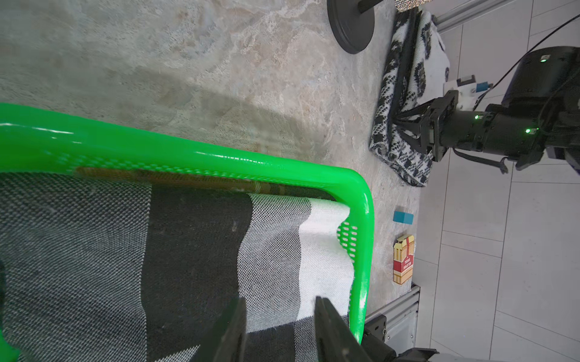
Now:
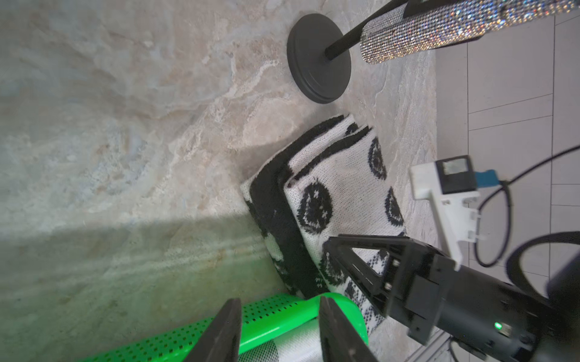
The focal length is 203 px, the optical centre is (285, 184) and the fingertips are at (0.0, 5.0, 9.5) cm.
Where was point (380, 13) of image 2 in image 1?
out of view
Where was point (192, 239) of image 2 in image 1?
[238, 124]
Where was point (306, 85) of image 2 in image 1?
[340, 29]
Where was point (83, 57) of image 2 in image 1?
out of view
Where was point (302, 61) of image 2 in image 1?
[339, 7]
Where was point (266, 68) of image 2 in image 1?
[310, 3]
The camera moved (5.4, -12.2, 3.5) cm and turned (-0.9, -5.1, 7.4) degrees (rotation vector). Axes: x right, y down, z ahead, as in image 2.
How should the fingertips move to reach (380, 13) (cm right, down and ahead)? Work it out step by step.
Same point in image 1: out of view, so can't triangulate
Depth by eye: about 20.8 cm
Right of the camera: about 9.8 cm
Down from the camera: about -16.5 cm
Offset = (right, down, depth) - fingertips = (9.8, -16.5, 20.8) - (0.0, 5.0, 9.5) = (9.8, -21.5, 11.3) cm
If I closed now, would that point be between the fingertips? no
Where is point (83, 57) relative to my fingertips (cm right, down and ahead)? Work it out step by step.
Same point in image 1: out of view, so can't triangulate
Depth by eye: about 16.9 cm
Right of the camera: about -16.9 cm
Down from the camera: about -10.0 cm
Offset = (right, down, depth) - fingertips = (-16.9, -10.0, 16.9) - (0.0, 5.0, 9.5) = (-16.9, -15.0, 7.4) cm
If I closed now, would that point be between the fingertips? no
